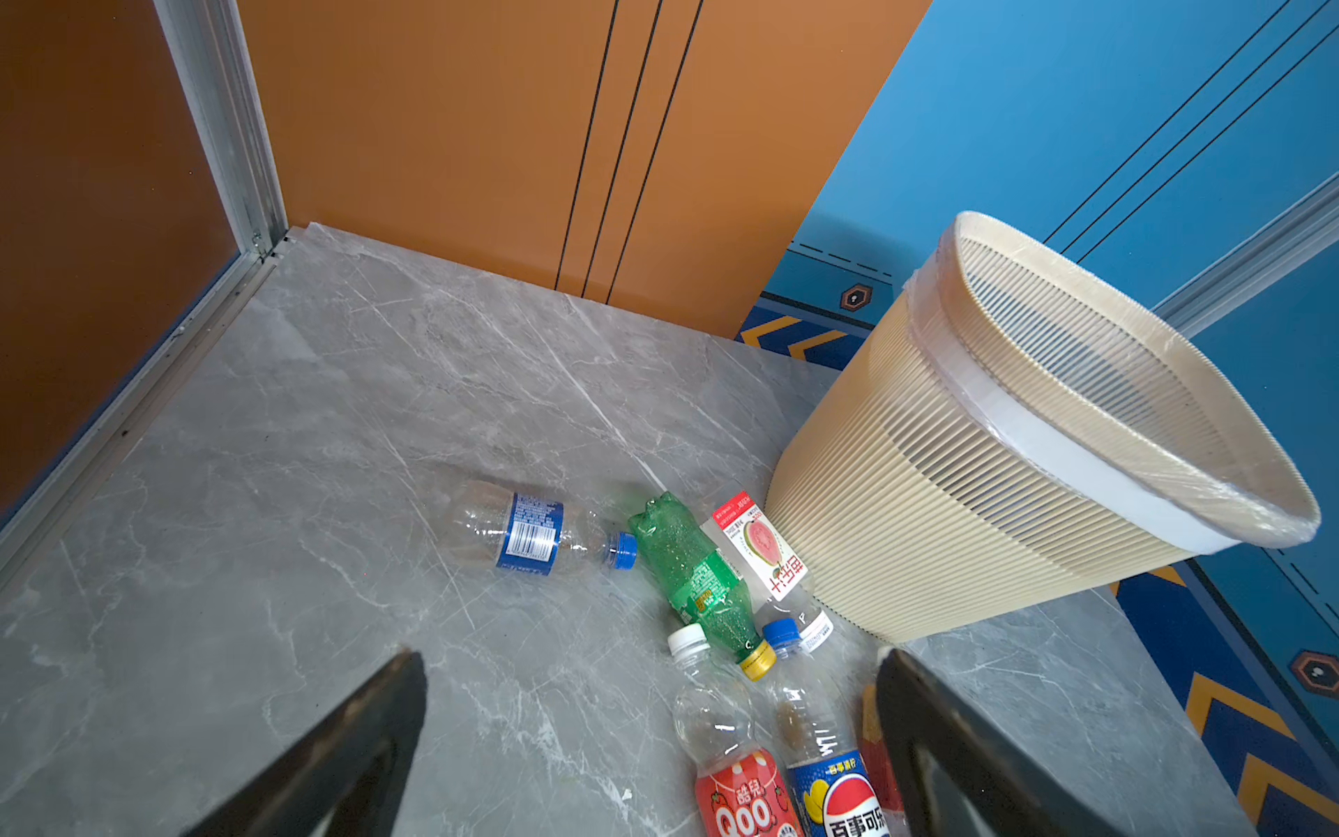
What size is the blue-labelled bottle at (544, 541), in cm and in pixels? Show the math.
Physical span: about 15.6 cm
Edges: (446, 516), (633, 565)
Span in the image = sqrt((633 - 446)^2 + (565 - 516)^2) = 193 px
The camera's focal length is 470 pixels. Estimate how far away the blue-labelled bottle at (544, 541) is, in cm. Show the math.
Depth = focal length * physical span / span in the image = 470 * 15.6 / 193 = 38.0 cm
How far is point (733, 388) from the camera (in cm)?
63.8
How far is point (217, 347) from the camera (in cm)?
42.9
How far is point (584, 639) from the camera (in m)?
0.39
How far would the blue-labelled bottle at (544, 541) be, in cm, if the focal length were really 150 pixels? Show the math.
Depth = focal length * physical span / span in the image = 150 * 15.6 / 193 = 12.1 cm
